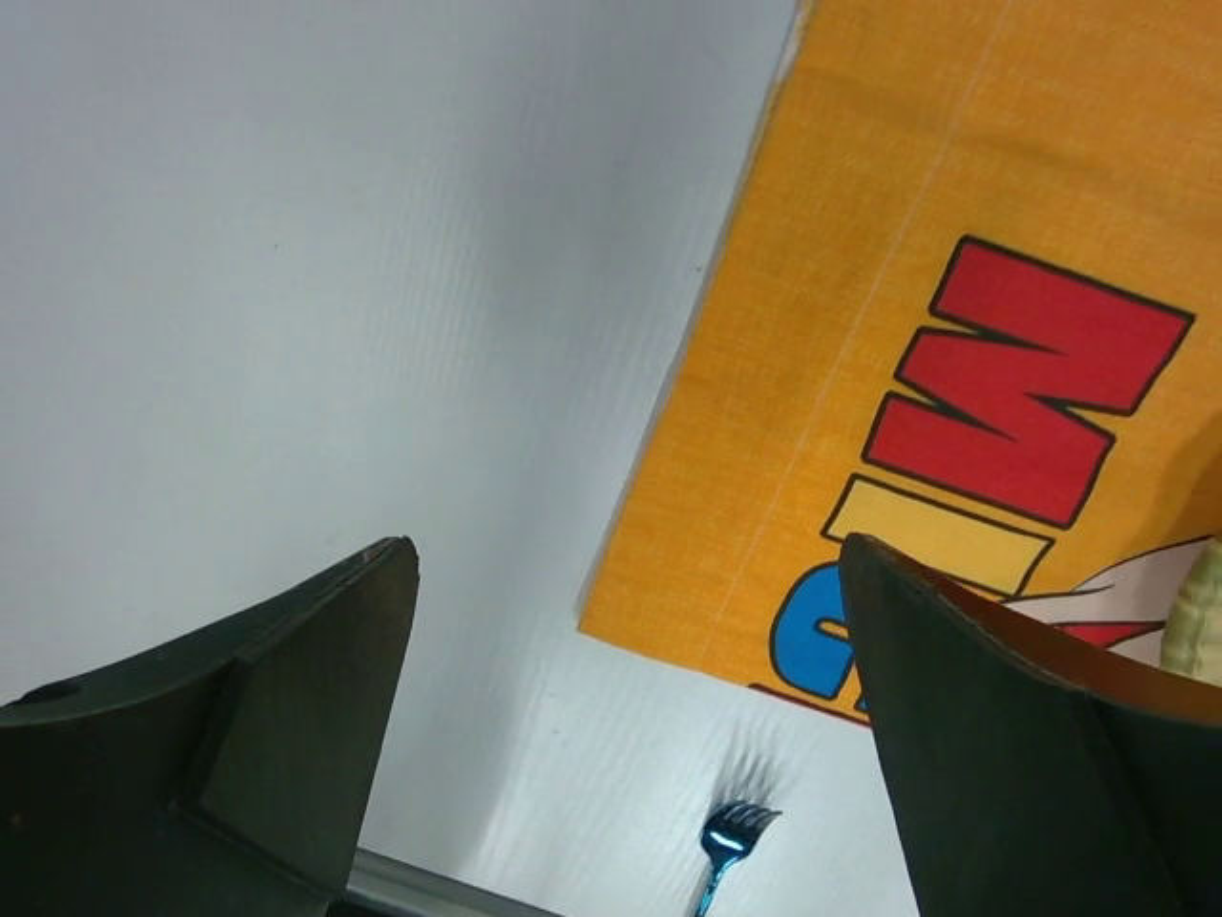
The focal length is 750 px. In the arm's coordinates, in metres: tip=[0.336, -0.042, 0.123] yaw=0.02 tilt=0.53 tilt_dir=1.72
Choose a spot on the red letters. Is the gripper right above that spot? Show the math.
Red letters: pixel (1022, 383)
Where the gripper would land: (652, 409)
Gap right in the picture: about 0.115 m
Gap up in the picture: about 0.012 m
Picture right, in the arm's axes = (cos(yaw), sin(yaw)) = (cos(0.02), sin(0.02)) = (1.000, 0.020)
Picture up, in the arm's axes = (-sin(yaw), cos(yaw)) = (-0.020, 1.000)
Move = gap right * picture right + gap up * picture up = 0.115 * (1.000, 0.020) + 0.012 * (-0.020, 1.000) = (0.115, 0.014) m
Target = tip + move = (0.336, -0.042) + (0.115, 0.014) = (0.451, -0.028) m
Distance to move = sqrt(0.115^2 + 0.014^2) = 0.116 m
Lined up (within 0.02 m)? 0.116 >= 0.02, so no
